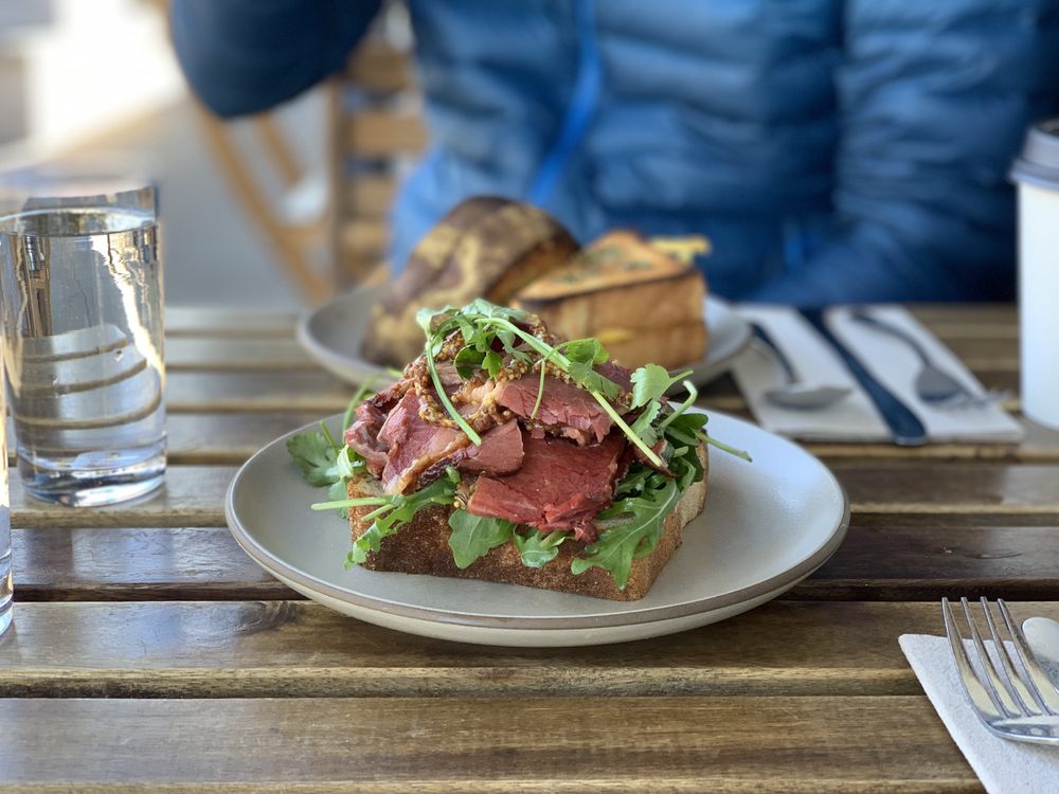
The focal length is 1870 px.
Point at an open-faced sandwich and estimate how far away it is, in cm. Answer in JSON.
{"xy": [517, 459], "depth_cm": 62.3}
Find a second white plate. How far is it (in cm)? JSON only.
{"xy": [355, 311], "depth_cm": 97.1}
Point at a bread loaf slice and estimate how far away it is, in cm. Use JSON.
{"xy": [506, 557], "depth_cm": 63.2}
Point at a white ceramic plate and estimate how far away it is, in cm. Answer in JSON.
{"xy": [686, 594], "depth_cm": 62.5}
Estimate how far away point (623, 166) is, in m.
1.276
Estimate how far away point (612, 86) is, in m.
1.272
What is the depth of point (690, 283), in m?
0.905
